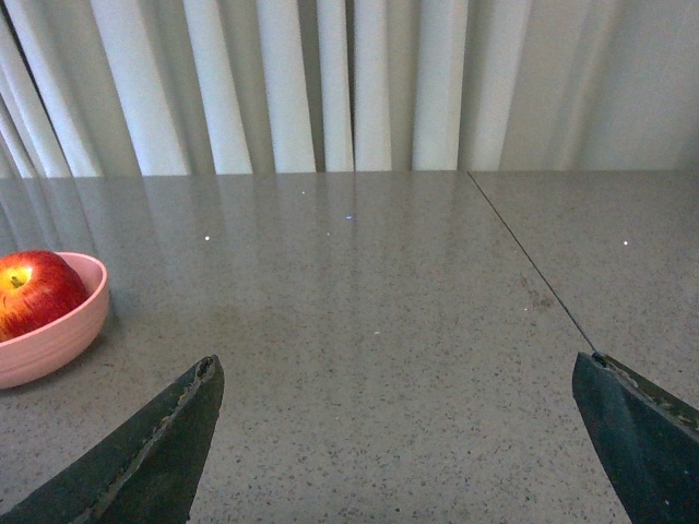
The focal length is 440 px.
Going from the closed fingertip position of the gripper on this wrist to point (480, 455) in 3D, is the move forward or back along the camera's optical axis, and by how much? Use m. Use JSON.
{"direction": "forward", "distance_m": 0.160}

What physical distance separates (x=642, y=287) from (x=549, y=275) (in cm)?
8.4

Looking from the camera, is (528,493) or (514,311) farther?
(514,311)

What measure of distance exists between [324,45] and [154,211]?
13.59 inches

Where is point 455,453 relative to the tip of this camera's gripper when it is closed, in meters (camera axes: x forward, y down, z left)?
(0.162, 0.091, -0.056)

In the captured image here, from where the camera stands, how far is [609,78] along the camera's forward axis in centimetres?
68.2

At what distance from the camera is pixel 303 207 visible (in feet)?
1.958

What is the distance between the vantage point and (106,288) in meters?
0.334

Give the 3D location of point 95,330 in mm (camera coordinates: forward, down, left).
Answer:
(326, 48, 192)

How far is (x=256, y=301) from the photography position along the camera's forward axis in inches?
15.95

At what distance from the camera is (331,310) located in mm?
391

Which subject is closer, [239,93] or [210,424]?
[210,424]

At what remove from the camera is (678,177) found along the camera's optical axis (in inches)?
27.00

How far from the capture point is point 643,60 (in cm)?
66.5

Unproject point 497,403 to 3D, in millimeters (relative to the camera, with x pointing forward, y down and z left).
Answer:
(295, 93, -101)

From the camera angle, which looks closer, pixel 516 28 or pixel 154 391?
pixel 154 391

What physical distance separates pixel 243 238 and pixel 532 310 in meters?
0.328

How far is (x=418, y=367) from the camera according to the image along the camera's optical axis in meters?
0.327

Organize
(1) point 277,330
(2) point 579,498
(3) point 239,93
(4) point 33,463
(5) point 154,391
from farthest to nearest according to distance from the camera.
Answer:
(3) point 239,93 > (1) point 277,330 > (5) point 154,391 > (4) point 33,463 > (2) point 579,498

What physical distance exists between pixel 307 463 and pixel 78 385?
18.5cm

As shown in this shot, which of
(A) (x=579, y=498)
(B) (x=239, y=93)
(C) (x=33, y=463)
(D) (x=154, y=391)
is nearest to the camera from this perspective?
(A) (x=579, y=498)

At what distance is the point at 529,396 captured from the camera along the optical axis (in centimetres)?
30.0

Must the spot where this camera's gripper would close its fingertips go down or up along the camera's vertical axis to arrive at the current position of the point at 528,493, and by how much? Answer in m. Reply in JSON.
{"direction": "down", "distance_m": 0.104}

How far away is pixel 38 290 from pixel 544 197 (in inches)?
23.62

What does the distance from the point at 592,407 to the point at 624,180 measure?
0.712 m

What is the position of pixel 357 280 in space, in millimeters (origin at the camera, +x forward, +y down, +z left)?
(434, 13, -8)

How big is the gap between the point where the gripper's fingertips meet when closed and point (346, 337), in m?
0.261
